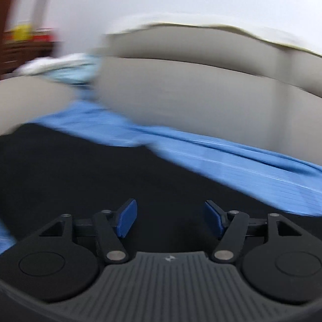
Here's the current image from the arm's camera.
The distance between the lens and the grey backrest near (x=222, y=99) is 47.5 centimeters.
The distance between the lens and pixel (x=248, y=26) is 42.5 centimeters.
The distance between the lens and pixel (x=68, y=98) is 56.1 centimeters.
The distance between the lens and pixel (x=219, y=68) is 48.3 centimeters.
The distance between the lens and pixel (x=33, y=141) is 29.4 centimeters.
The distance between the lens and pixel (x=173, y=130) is 52.5 centimeters.
